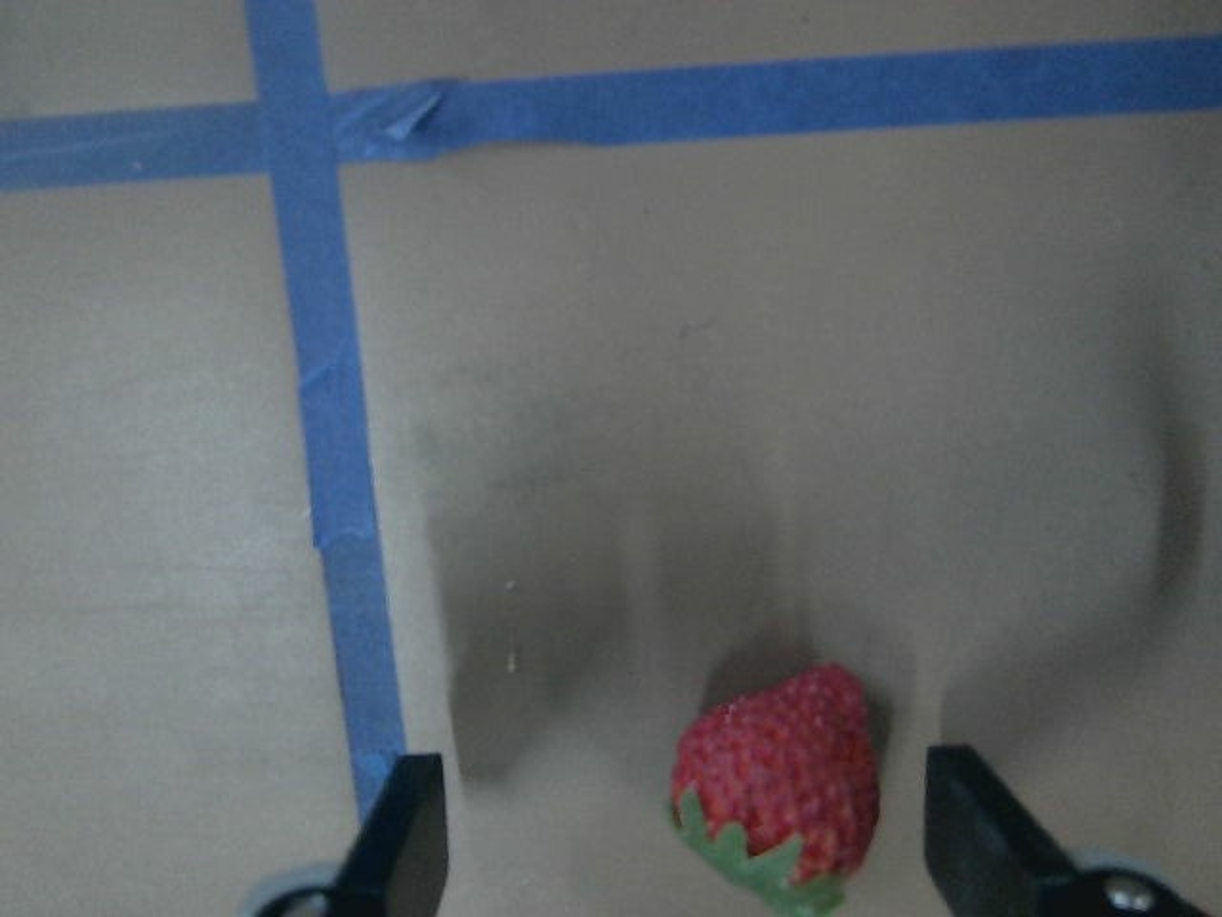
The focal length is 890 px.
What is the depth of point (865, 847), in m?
0.132
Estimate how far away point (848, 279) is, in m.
0.133
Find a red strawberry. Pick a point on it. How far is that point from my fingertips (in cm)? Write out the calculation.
Where the fingertips would meet: pixel (680, 780), depth ≈ 16.0 cm
Red strawberry: pixel (774, 782), depth ≈ 12.9 cm
Forward = object depth - fingertip depth = 12.9 - 16.0 = -3.1 cm
Right of the fingertips ≈ 1.1 cm
Down from the fingertips ≈ -1.1 cm
Straight-line distance = √(forward² + right² + down²) = √((-3.1)² + 1.1² + (-1.1)²) = 3.5 cm
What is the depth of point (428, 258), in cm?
13.3
